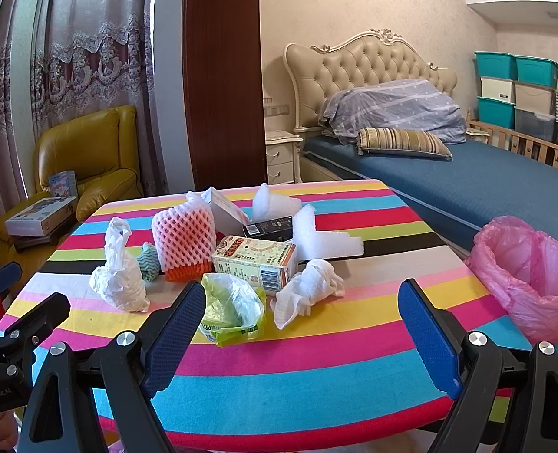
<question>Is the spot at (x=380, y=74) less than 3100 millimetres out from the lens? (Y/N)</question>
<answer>Y</answer>
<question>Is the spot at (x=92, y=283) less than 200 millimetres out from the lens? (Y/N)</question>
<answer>N</answer>
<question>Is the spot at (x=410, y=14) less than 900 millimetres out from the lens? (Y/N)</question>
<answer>N</answer>
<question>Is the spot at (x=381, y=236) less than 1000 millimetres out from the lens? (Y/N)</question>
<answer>Y</answer>
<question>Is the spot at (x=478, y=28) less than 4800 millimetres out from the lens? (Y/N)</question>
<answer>Y</answer>
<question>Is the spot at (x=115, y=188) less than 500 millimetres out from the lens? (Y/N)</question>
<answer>N</answer>
